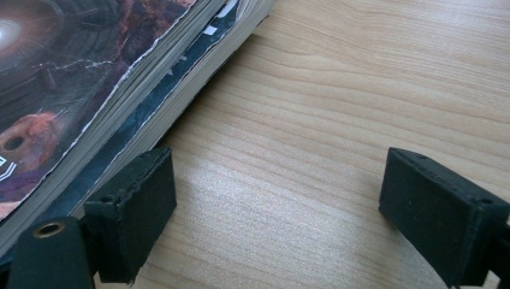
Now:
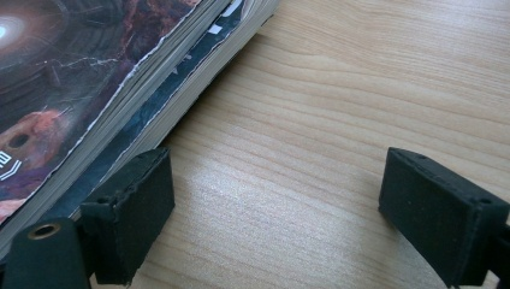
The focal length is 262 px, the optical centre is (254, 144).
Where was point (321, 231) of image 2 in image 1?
[317, 231]
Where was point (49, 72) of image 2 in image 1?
[45, 75]
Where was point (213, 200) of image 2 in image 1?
[209, 201]
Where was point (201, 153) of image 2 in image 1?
[197, 154]
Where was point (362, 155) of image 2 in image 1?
[358, 155]
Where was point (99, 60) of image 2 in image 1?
[94, 63]
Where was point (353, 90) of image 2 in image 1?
[349, 90]
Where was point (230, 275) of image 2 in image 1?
[226, 275]
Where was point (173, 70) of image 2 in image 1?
[168, 71]
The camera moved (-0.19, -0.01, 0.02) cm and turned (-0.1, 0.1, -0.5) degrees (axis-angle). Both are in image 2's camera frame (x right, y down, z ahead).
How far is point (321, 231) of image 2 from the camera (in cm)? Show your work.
Match in image 1: (317, 231)
Lens distortion: small
Without the rotation = (317, 231) rotated by (0.1, -0.1, 0.5) degrees = (316, 231)
Parallax in x = 316 - 321 = -5 px, too small to triangulate
Estimated depth ≈ 9.7 cm
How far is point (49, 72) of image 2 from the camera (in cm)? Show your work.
Match in image 1: (45, 75)
Lens distortion: small
Without the rotation = (45, 75) rotated by (0.1, -0.1, 0.5) degrees = (45, 73)
Parallax in x = 45 - 49 = -4 px, too small to triangulate
Estimated depth ≈ 8.8 cm
